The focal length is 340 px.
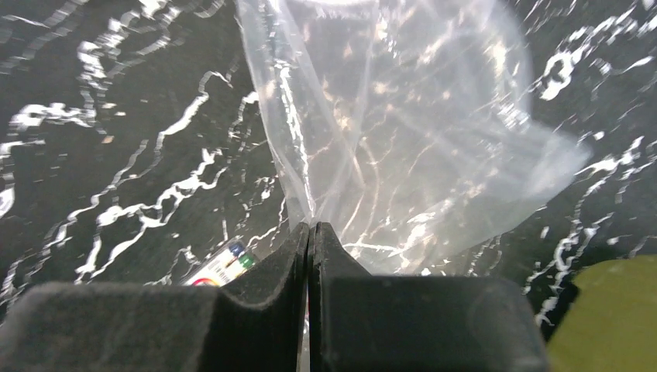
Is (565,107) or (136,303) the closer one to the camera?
(136,303)

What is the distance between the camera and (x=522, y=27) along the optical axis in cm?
28.4

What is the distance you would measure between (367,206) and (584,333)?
7.05 inches

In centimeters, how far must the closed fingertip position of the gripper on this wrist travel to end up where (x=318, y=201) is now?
13.1

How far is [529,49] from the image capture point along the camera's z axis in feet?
0.931

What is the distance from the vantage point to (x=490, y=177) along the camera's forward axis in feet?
0.926

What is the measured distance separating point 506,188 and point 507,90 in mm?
84

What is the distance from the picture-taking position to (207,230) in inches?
10.95

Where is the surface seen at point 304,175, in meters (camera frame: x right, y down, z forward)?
(-0.021, -0.012, 0.280)

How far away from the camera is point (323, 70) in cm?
28.1

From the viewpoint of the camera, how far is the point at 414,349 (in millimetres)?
30

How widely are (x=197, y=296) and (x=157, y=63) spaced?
30.0cm

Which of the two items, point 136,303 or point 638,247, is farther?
point 638,247

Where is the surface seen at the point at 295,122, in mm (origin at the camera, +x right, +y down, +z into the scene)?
(-28, -56, 280)

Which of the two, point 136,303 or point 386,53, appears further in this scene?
point 386,53

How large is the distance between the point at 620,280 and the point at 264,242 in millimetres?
267

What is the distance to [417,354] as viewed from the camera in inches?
1.18

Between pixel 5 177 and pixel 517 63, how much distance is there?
0.439 metres

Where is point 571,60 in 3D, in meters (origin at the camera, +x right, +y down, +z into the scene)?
(0.208, -0.111, 0.284)

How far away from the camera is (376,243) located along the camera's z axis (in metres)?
0.280

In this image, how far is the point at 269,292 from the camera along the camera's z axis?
7.2cm

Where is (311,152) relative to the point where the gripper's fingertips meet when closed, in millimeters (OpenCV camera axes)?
(-7, -48, 131)

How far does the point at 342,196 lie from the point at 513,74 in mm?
179

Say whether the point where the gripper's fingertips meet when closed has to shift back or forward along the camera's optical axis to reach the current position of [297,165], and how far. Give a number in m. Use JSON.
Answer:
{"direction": "forward", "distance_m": 0.131}

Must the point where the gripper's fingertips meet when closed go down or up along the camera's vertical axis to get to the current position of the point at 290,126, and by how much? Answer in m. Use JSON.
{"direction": "up", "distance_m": 0.069}
